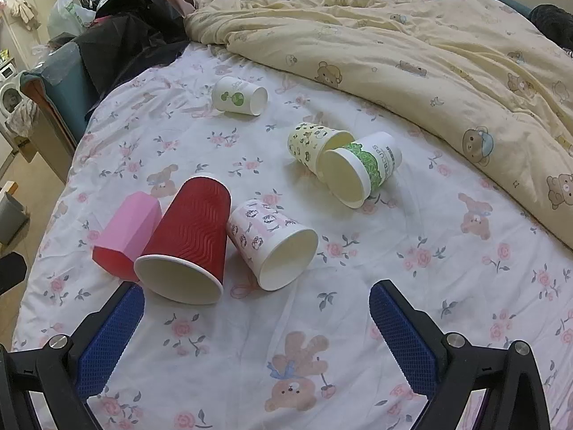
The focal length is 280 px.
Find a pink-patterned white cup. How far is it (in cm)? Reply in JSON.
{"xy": [270, 241], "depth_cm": 22.7}
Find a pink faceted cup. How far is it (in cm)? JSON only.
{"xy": [125, 236], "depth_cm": 26.6}
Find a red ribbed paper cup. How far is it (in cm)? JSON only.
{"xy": [190, 239], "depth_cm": 23.3}
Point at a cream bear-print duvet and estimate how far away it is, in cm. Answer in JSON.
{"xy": [424, 56], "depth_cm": 38.7}
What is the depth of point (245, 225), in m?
0.253
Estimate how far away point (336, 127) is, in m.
0.390
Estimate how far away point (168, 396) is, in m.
0.201
